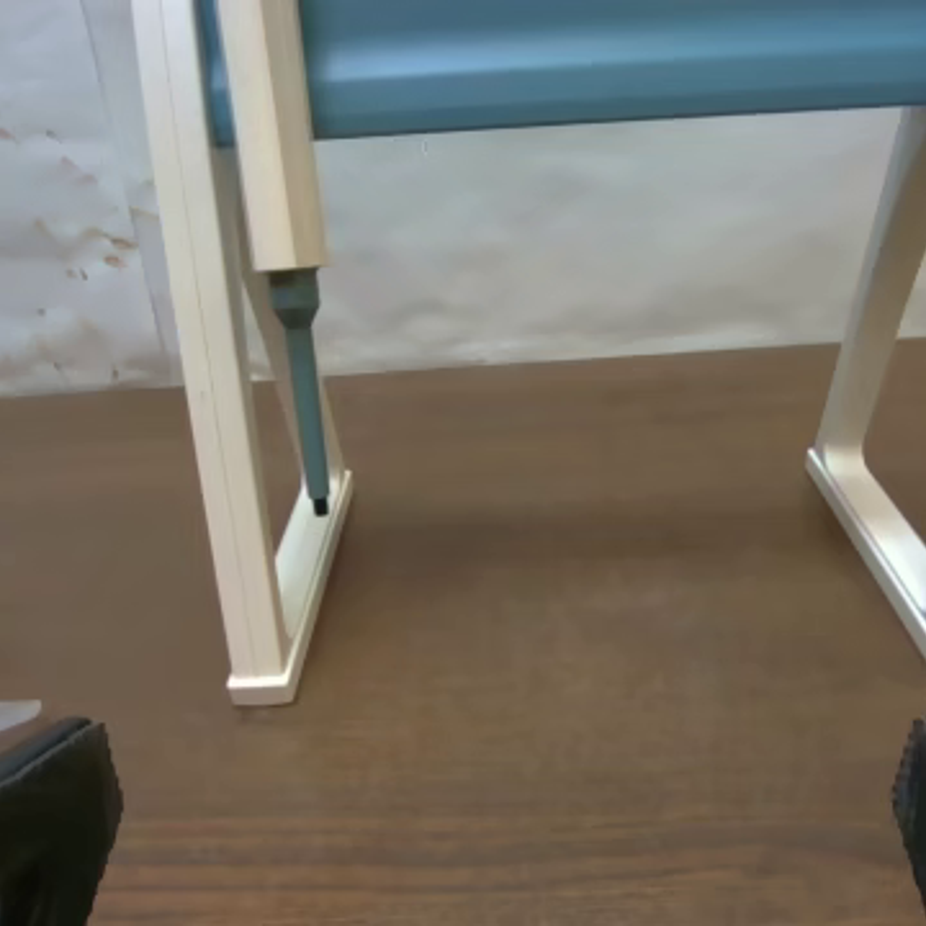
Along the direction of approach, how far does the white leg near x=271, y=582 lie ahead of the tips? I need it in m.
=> 0.202
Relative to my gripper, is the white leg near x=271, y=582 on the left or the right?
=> left
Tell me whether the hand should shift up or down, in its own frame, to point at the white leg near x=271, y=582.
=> down
